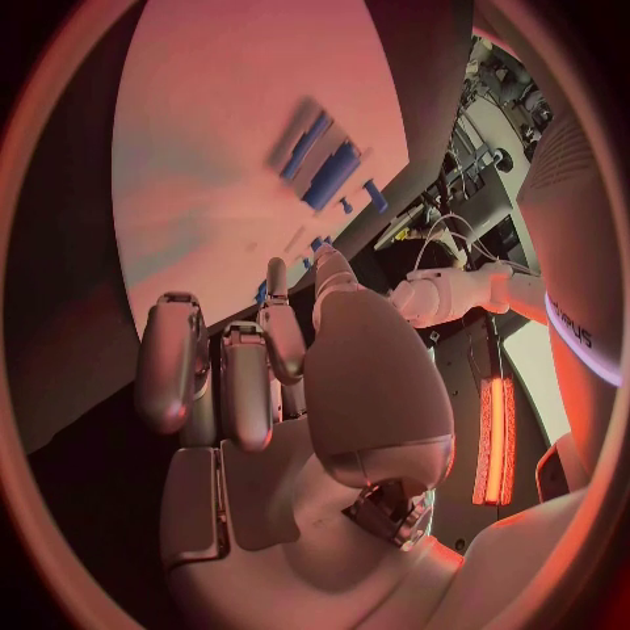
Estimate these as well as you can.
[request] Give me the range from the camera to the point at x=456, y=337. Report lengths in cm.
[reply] 237.9
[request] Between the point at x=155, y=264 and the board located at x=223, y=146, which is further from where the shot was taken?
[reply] point at x=155, y=264
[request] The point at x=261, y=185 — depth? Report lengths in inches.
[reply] 5.3
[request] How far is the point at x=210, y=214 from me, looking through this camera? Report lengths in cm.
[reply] 12.1
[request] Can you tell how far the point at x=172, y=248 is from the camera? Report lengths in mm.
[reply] 117
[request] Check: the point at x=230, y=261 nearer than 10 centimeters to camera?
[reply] No.
